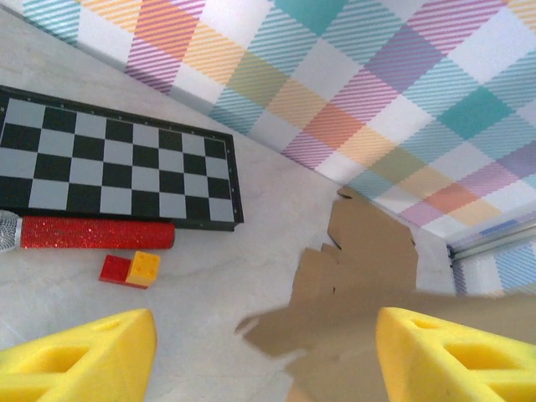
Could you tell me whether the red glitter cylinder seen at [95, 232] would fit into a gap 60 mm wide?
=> yep
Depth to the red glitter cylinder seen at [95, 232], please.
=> 426 mm.
